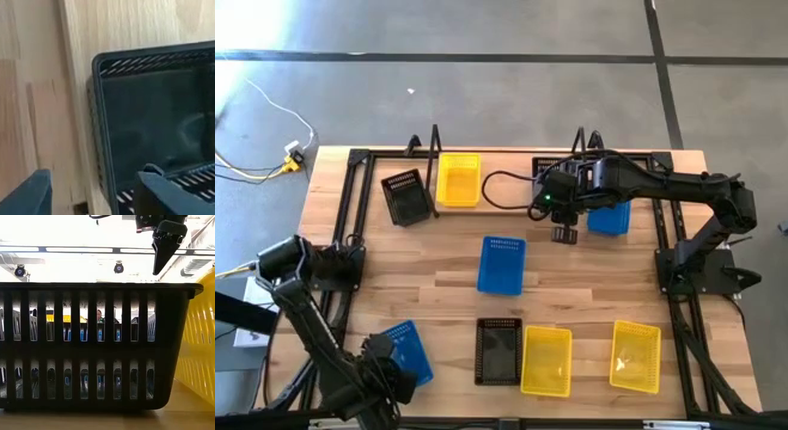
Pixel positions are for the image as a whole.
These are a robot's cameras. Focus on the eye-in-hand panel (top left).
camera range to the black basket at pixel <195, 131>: 34.7 cm
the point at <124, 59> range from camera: 24.4 cm
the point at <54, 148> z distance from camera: 31.5 cm
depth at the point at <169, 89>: 33.7 cm
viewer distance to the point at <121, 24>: 29.0 cm
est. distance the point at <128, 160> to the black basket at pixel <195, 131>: 6.8 cm
